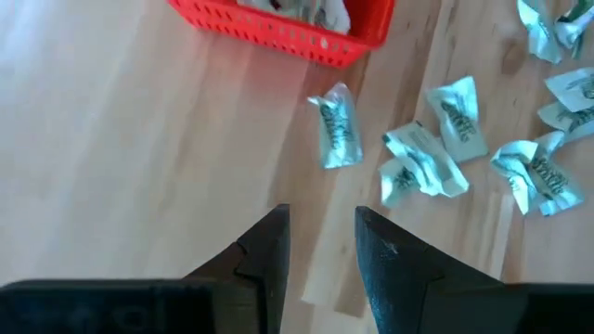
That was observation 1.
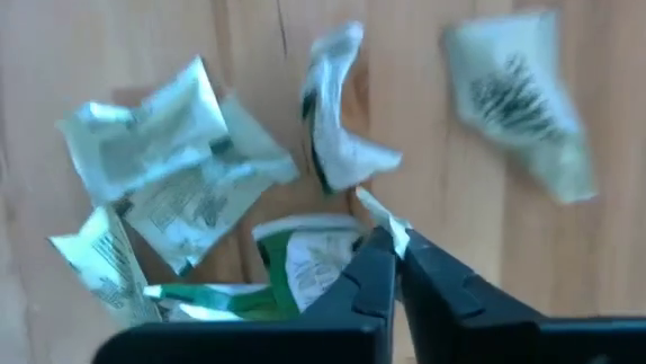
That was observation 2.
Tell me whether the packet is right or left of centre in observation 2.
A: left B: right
B
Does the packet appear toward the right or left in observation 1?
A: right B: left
A
